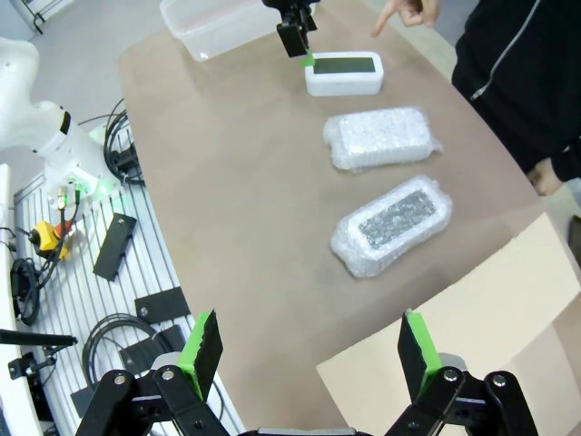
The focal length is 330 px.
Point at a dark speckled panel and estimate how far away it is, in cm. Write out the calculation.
Location: (392, 224)
Opposite edges: (390, 206), (405, 231)
Size in pixels = √((405 − 390)² + (231 − 206)²) = 29 px
Actual size ≈ 3.9 cm
Depth = focal length × actual size ÷ size in pixels = 330 × 3.9 ÷ 29 = 44.4 cm
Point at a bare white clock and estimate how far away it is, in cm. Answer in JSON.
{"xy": [344, 72], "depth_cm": 52.1}
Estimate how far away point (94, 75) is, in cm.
196.7
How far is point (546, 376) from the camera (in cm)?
36.2
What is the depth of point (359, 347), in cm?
30.9
